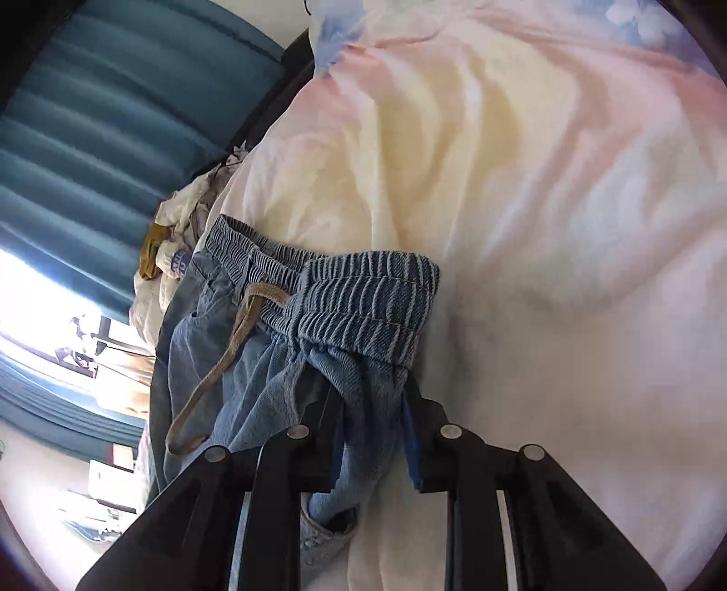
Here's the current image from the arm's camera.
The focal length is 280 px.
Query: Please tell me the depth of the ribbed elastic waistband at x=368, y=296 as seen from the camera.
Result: 11.3 cm
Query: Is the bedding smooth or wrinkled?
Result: The bedding is wrinkled.
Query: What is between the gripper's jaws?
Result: Part of a blue denim garment is between the gripper's jaws.
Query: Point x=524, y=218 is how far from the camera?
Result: 11.9 cm
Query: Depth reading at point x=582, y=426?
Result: 8.3 cm
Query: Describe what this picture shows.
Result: A black two-jawed gripper reaches toward a blue denim garment with an elastic waistband on a pastel-coloured bed cover, with blue curtains and a bright window in the background.
